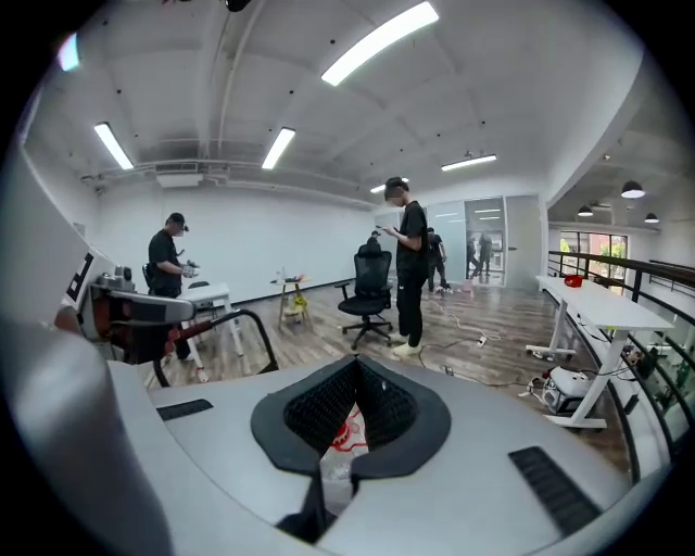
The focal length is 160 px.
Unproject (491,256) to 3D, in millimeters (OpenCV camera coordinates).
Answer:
(3554, -541, 3593)

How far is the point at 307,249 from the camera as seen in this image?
4.554 meters

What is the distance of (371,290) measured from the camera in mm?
2067

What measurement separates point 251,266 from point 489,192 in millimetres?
6269

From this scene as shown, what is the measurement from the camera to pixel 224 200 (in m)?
2.991

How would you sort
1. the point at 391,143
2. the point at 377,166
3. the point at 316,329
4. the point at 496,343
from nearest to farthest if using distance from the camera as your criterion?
the point at 496,343
the point at 316,329
the point at 391,143
the point at 377,166

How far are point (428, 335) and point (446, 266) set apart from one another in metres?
3.351

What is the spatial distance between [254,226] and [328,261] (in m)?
2.336

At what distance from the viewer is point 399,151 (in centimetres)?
364.5

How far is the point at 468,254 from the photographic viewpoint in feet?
13.218

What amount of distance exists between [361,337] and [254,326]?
177.1 cm

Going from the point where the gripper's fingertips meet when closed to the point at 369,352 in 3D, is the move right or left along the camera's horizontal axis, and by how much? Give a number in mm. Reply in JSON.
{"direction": "right", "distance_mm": 145}

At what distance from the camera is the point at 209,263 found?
2.930 meters

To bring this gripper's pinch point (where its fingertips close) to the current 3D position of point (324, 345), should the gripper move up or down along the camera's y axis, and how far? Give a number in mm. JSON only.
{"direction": "down", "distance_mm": 743}

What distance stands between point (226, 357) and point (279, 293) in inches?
107.65

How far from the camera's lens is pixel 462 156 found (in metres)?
3.436

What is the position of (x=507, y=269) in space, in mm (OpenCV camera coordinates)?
(3816, -188, 3267)

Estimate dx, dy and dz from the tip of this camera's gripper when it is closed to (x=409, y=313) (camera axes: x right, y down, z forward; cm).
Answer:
(48.5, 27.0, 130.5)

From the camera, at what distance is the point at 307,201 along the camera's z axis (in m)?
4.440

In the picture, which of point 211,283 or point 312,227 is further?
point 312,227

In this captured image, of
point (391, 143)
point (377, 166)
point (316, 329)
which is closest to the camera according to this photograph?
point (316, 329)

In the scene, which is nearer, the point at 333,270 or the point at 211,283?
the point at 211,283

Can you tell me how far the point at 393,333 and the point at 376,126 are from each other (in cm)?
392.6

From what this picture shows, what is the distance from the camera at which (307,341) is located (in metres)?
1.903

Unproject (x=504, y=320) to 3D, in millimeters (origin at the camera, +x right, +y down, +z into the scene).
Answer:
(2098, 620, 1816)

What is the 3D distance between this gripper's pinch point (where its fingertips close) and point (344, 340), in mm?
1938
